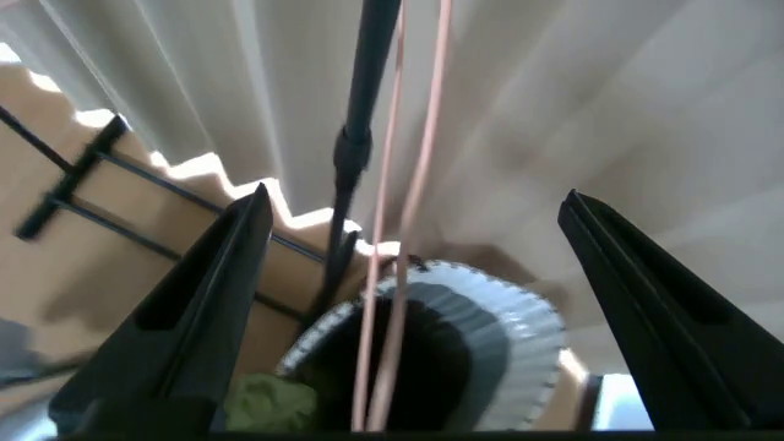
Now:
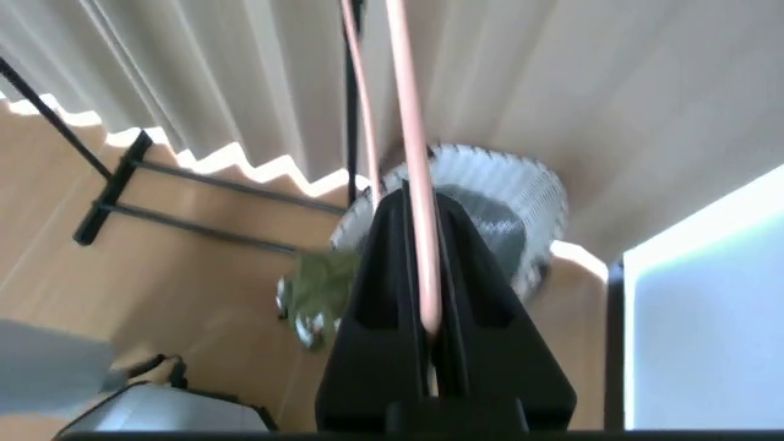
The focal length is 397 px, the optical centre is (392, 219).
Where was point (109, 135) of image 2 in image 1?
[77, 112]
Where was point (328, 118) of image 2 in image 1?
[320, 169]
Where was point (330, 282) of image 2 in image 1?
[271, 418]
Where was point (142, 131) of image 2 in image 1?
[116, 115]
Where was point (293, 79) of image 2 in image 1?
[281, 136]
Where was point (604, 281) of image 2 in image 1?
[580, 382]
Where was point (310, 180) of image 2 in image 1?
[293, 213]
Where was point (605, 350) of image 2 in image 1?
out of view
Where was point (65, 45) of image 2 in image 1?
[21, 20]
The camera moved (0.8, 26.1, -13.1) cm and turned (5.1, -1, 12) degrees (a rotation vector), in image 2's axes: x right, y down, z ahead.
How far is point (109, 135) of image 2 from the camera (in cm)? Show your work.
Match in image 1: (77, 112)
Lens distortion: too large to triangulate
Estimated depth ≈ 126.9 cm
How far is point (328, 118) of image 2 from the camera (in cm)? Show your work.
Match in image 1: (320, 169)
Lens distortion: small
Corrected for the turn = (320, 169) rotated by (-5.1, 1, -12) degrees = (322, 220)
Disparity in y = 220 - 118 = 102 px
Pixels from centre = 220 - 219 = 1 px
Depth = (focal length · move down - pixels from centre · move ahead) / disparity = (397 · 26.1 - 1 · (-13.1)) / 102 = (10361.7 - (-13.1)) / 102 = 10374.8 / 102 = 101.7 cm
